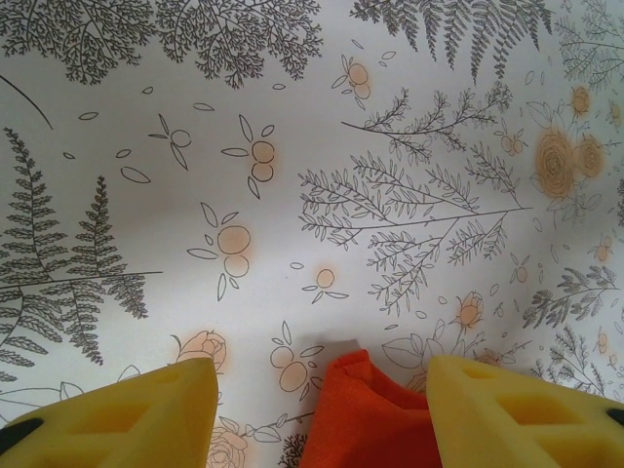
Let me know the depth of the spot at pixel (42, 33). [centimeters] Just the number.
12.0
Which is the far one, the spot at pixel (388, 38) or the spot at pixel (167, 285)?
spot at pixel (388, 38)
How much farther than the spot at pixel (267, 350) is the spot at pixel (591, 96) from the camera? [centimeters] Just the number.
11.3
